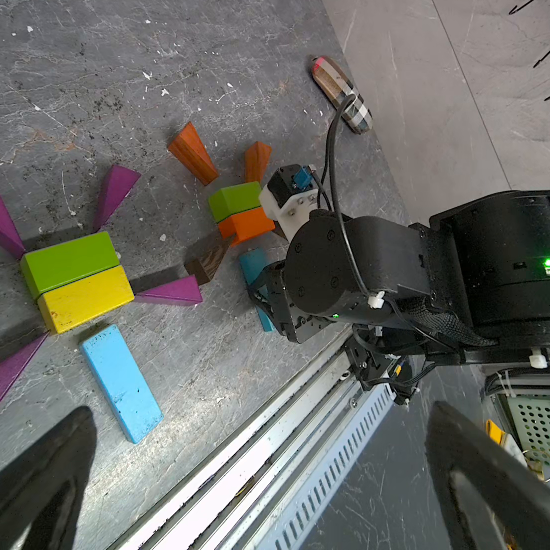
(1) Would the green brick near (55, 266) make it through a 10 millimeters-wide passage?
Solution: No.
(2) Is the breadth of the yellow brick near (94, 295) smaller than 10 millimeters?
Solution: No.
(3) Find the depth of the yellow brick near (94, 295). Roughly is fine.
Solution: Looks like 257 millimeters.
